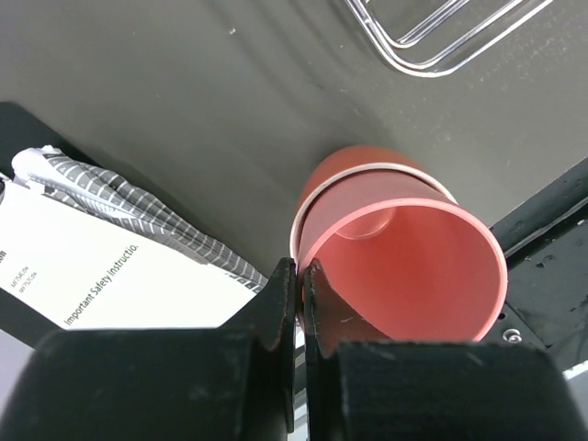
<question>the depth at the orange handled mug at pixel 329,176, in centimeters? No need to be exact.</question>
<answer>Around 18cm.</answer>
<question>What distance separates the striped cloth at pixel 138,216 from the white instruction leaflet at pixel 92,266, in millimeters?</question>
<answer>Around 89mm.</answer>
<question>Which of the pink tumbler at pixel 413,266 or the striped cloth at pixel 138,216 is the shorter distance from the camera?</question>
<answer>The pink tumbler.</answer>
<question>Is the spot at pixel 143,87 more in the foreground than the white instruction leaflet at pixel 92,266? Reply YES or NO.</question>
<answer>YES.</answer>
